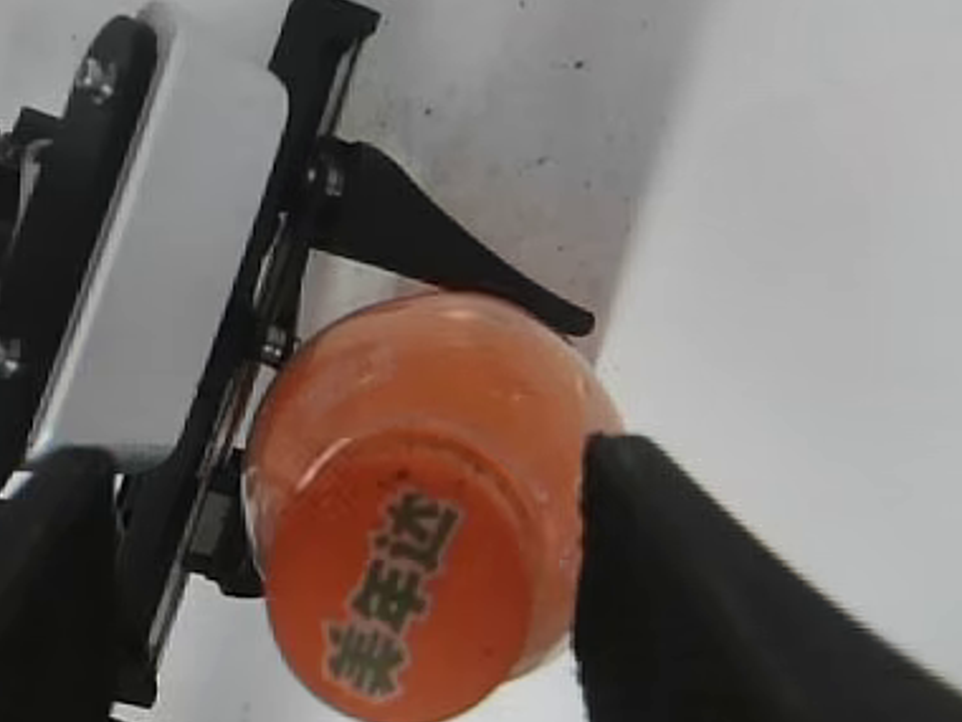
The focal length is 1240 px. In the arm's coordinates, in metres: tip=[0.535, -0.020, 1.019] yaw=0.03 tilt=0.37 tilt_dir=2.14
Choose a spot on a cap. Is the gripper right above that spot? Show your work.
Cap: at (421, 594)
Where the gripper would land: (400, 443)
Error right in the image ≈ 0.002 m
Error up in the image ≈ -0.019 m
Image right, in the arm's axes = (cos(yaw), sin(yaw)) = (cos(0.03), sin(0.03)) = (1.000, 0.030)
Image up, in the arm's axes = (-sin(yaw), cos(yaw)) = (-0.030, 1.000)
Move = error right · image right + error up · image up = 0.002 · (1.000, 0.030) + (-0.019) · (-0.030, 1.000) = (0.003, -0.019) m
Goal = tip + move = (0.535, -0.020) + (0.003, -0.019) = (0.538, -0.039) m
Length of the move = √(0.003² + (-0.019)²) = 0.019 m
Lined up (within 0.02 m)? 0.019 < 0.02, so yes
